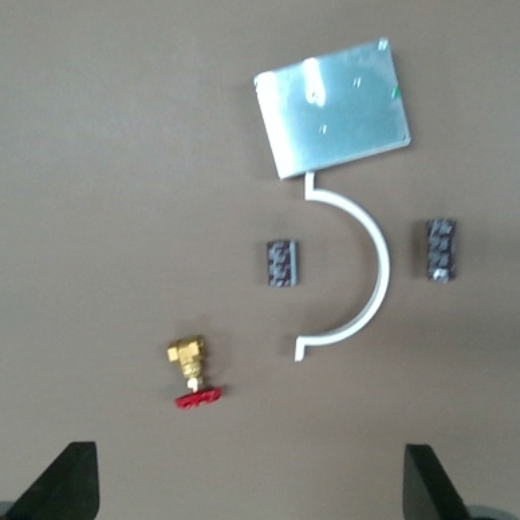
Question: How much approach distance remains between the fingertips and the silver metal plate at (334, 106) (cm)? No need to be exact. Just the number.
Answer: 35

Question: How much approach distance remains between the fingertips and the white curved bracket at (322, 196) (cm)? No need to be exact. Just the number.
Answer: 37

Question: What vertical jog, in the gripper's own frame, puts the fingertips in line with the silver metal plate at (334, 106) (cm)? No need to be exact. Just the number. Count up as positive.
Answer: 19

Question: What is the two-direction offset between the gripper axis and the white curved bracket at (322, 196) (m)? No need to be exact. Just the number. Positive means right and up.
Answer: (0.05, 0.11)

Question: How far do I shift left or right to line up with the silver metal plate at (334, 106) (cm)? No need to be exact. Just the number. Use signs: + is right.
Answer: 6

